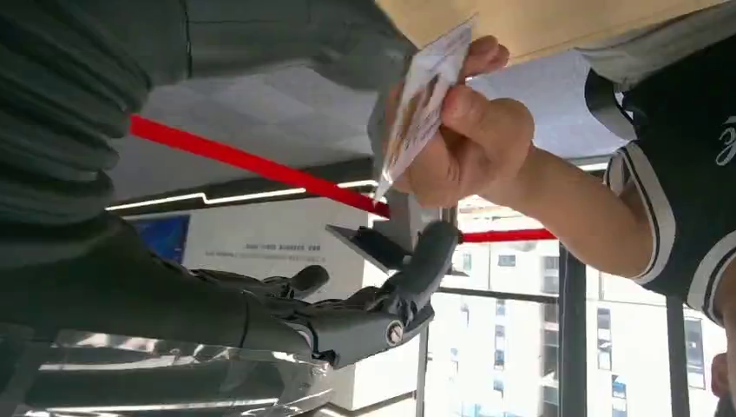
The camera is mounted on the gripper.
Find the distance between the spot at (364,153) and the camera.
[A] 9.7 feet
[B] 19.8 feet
A
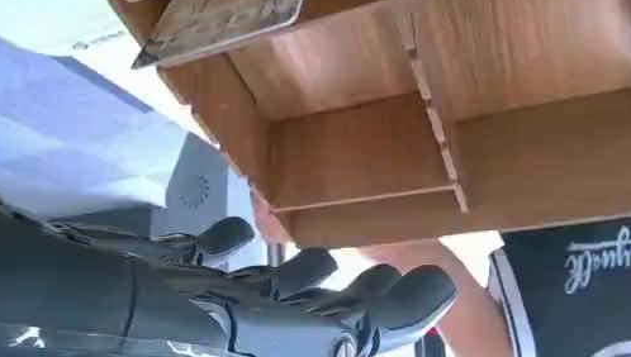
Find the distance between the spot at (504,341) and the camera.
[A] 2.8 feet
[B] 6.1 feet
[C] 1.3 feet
A
